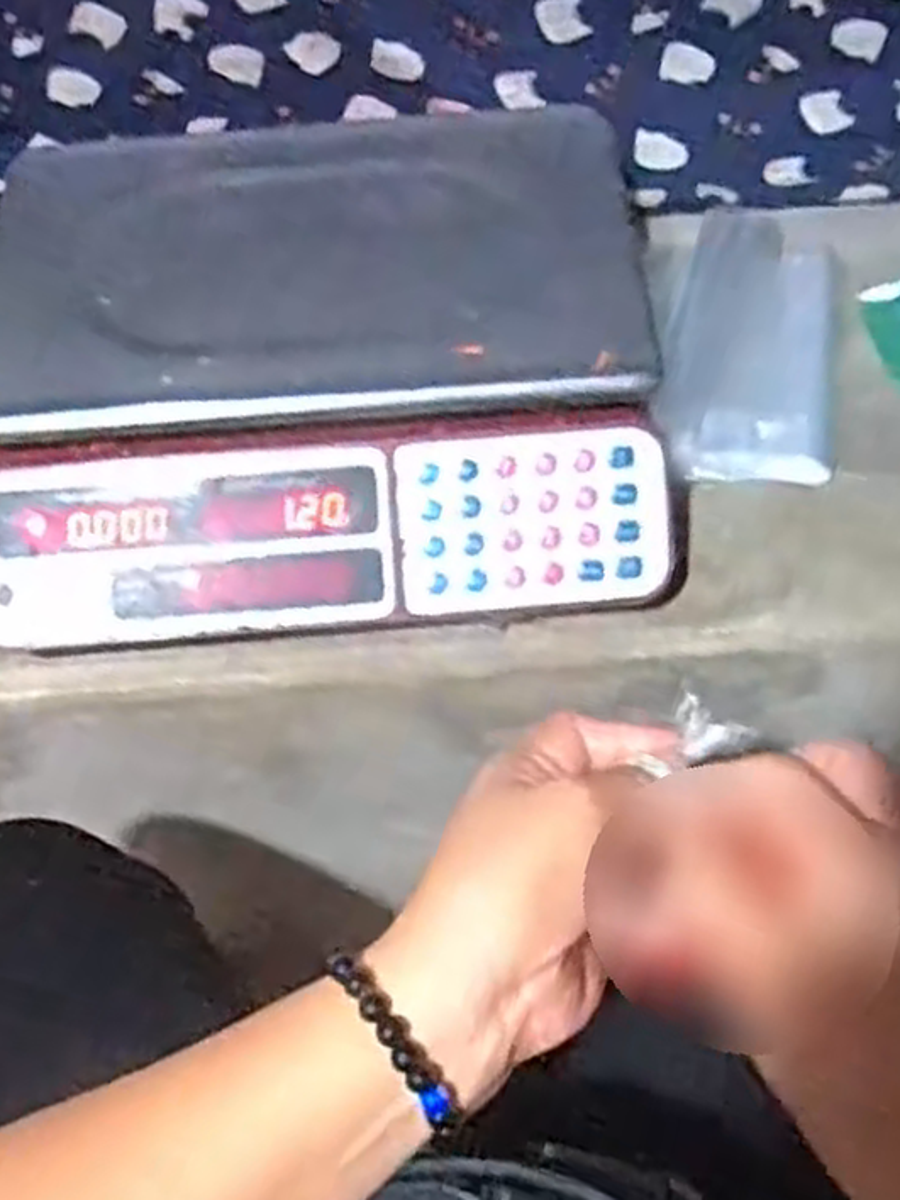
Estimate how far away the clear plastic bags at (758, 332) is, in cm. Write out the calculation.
Edge pixels: (746, 213), (746, 482)
Physical span ≈ 16.0 cm
Span in the image = 482 − 213 = 269 px
Focal length ≈ 1220 px
Distance = focal length × physical span / span in the image = 1220 × 16.0 / 269 = 72.6 cm
